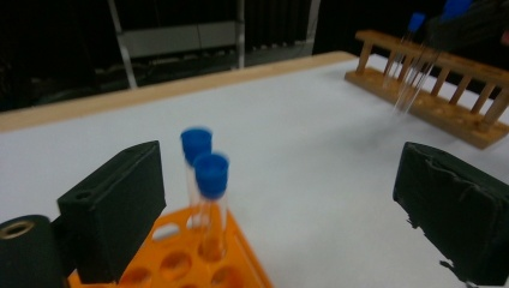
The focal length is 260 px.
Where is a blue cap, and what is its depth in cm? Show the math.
Position in the image: (210, 163)
Opposite edges: (211, 154), (211, 199)
Span in the image = 199 - 154 = 45 px
Actual span ≈ 2.1 cm
Distance = focal length * actual span / span in the image = 260 * 2.1 / 45 = 12.1 cm
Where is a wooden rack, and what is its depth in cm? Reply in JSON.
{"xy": [478, 129], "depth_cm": 33.9}
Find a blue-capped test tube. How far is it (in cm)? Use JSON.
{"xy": [197, 136], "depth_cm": 13.8}
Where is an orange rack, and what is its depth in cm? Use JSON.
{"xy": [167, 265], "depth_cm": 15.4}
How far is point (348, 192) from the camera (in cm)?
26.6
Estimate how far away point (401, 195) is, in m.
0.088
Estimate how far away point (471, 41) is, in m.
0.203
